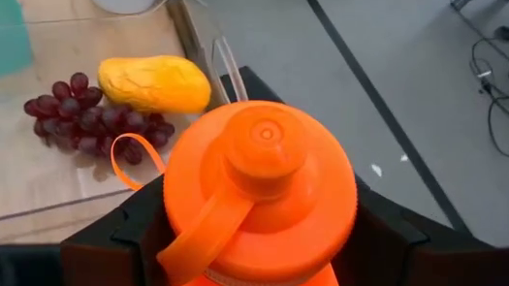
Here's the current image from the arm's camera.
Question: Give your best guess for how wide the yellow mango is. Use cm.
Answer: 5.3 cm.

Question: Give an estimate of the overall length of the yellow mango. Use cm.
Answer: 11.0 cm.

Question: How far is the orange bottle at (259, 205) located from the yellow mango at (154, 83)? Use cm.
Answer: 23.7 cm.

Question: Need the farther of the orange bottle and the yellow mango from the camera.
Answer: The yellow mango.

